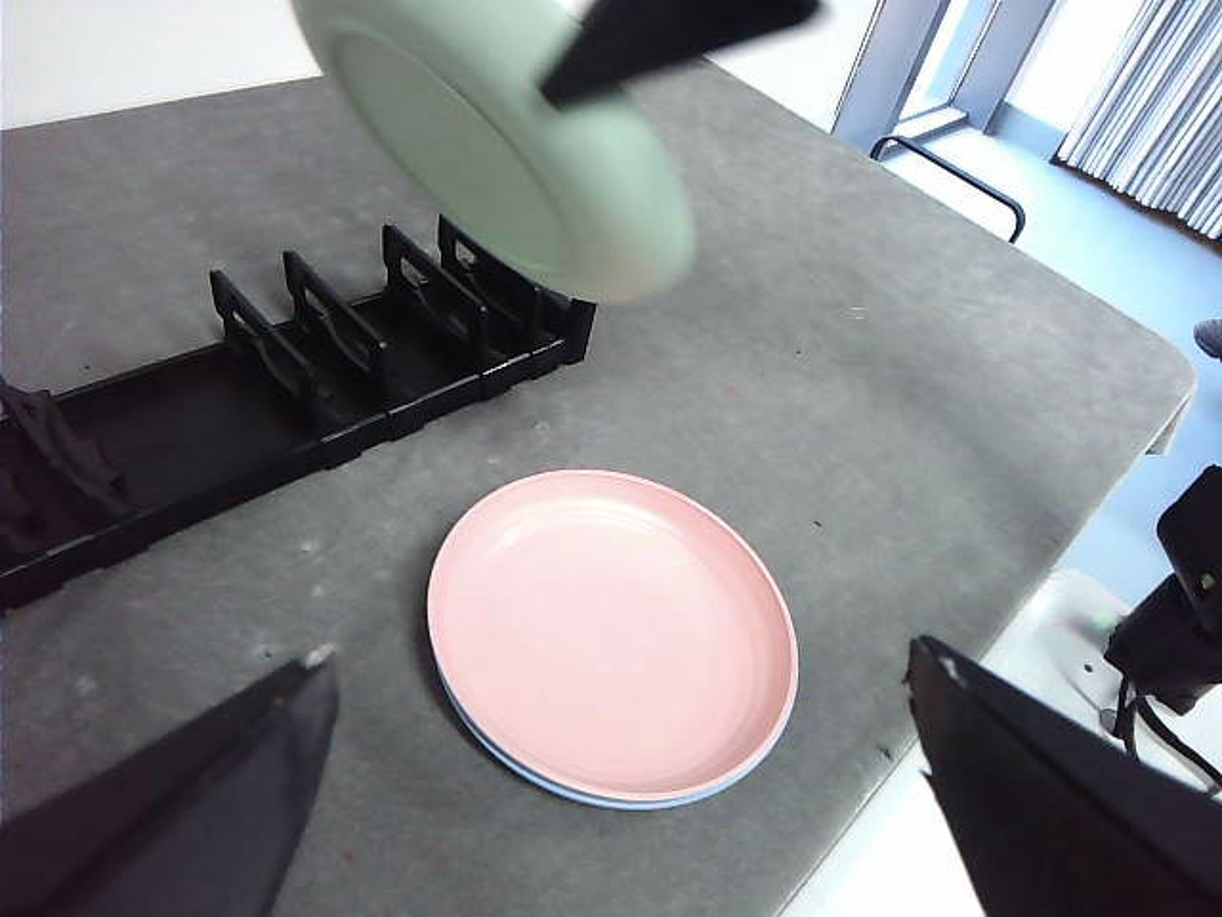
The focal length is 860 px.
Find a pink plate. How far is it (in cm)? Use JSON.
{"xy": [613, 631], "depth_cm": 48.5}
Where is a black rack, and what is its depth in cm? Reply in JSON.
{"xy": [111, 463], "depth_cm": 48.8}
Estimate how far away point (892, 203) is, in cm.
95.9
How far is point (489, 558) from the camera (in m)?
0.49
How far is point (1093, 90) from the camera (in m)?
3.27
